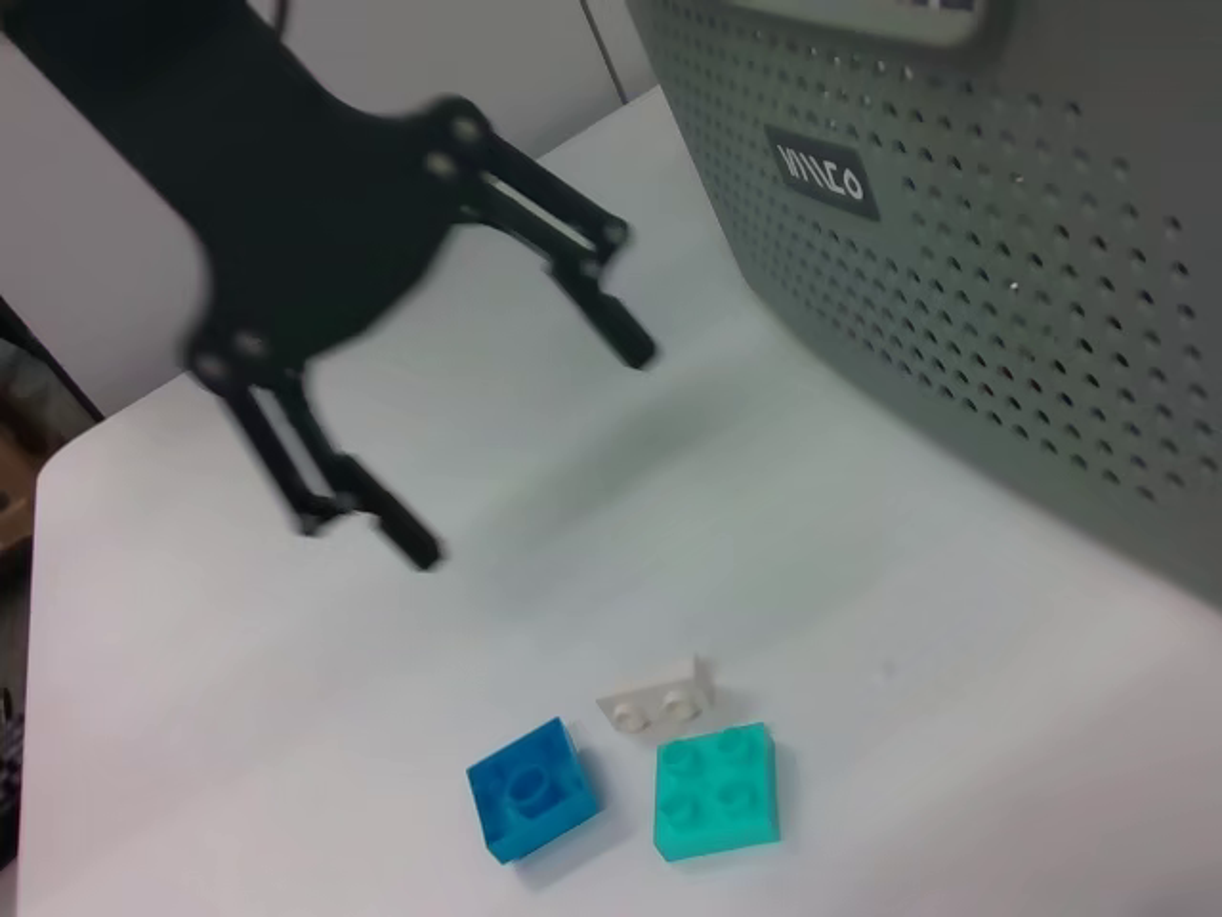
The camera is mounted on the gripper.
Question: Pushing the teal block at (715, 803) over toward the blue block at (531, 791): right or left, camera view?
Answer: left

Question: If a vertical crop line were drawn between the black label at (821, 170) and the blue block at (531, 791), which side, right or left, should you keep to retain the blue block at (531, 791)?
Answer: left

